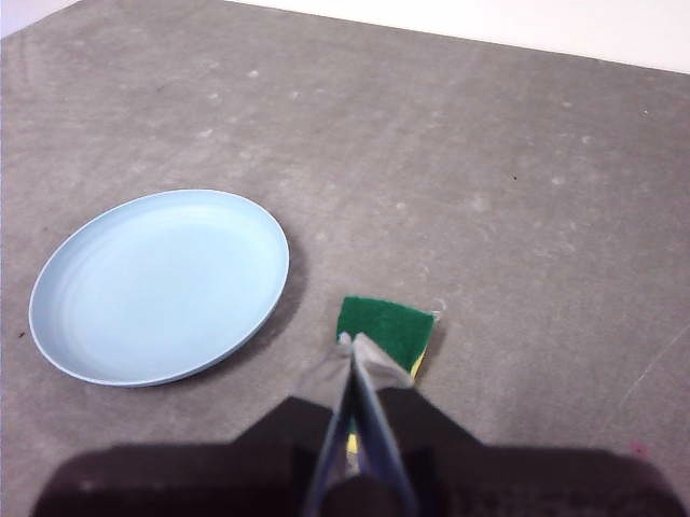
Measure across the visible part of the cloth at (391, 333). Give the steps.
True span ≈ 6.6 cm
Endpoints: (338, 315), (427, 346)
Span in the image = √((427 - 338)² + (346 - 315)²) = 94 px
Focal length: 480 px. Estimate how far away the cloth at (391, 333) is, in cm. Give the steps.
Depth = focal length · true span / span in the image = 480 · 6.6 / 94 = 33.7 cm
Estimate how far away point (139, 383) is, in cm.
32.3
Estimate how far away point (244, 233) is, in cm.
43.8
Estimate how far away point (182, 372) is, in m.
0.330
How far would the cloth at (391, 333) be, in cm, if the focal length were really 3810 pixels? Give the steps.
Depth = focal length · true span / span in the image = 3810 · 6.6 / 94 = 267.5 cm
